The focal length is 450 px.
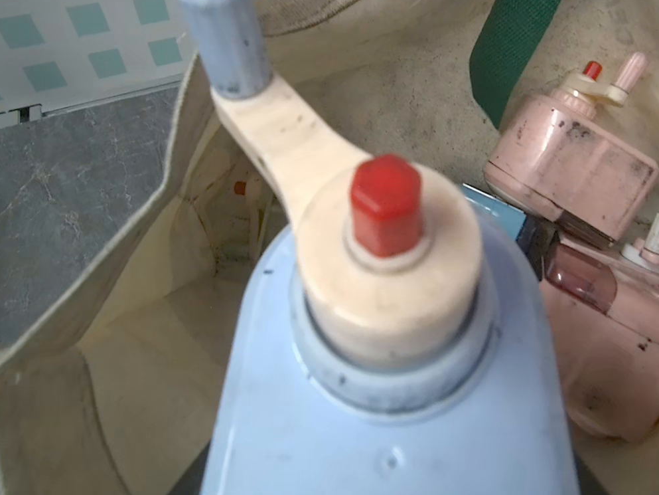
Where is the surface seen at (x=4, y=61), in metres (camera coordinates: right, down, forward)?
(-0.316, -0.175, 0.477)

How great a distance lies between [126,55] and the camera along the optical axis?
1.667 ft

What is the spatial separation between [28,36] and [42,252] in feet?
0.777

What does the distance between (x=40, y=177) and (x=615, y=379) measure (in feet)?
1.440

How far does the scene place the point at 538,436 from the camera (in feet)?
0.213

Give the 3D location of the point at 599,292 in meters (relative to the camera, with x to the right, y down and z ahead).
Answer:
(0.134, 0.021, 0.206)

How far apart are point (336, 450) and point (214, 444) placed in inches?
0.75

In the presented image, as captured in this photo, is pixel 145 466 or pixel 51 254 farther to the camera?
pixel 51 254

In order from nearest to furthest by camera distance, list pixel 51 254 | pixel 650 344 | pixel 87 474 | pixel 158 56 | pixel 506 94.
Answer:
1. pixel 87 474
2. pixel 650 344
3. pixel 506 94
4. pixel 51 254
5. pixel 158 56

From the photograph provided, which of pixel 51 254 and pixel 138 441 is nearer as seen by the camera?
pixel 138 441

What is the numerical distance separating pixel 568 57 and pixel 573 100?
2.5cm

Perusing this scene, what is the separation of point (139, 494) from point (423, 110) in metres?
0.255

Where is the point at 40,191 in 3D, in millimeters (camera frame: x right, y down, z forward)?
(-229, -45, 394)

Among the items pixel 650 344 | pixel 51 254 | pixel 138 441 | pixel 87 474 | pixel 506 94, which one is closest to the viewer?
pixel 87 474

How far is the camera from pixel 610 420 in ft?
0.708

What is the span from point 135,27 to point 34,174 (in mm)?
187

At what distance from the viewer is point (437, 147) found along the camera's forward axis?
0.318 m

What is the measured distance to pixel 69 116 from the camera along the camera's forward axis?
0.443 metres

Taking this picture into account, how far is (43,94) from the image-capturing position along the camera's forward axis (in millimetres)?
512

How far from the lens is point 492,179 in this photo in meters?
0.269

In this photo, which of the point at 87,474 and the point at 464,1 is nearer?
the point at 87,474

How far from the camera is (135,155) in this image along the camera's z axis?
1.350 feet

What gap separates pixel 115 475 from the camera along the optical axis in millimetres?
153
